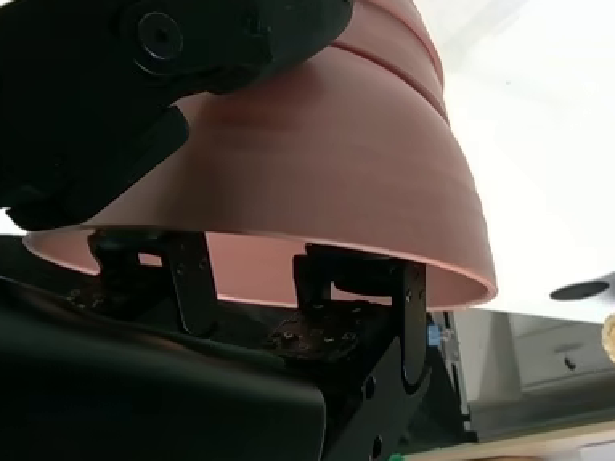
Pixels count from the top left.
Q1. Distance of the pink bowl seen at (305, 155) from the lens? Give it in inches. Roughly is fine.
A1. 5

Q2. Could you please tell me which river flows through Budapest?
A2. The Danube

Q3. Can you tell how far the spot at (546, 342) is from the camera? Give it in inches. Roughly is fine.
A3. 67

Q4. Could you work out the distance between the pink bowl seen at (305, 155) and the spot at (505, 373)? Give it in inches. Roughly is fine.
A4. 70

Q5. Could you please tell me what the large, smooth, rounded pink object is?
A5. A bowl

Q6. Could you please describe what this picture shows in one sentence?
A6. A close-up view from a robot's gripper shows its black fingers at the rim of a pink bowl, with a white surface and part of a room with pale drawers or cabinets in the background.

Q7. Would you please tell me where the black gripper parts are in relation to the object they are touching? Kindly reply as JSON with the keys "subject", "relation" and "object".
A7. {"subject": "black gripper parts", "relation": "next to", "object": "pink bowl"}

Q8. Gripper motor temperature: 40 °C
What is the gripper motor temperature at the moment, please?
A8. The gripper motor temperature is 40 °C.

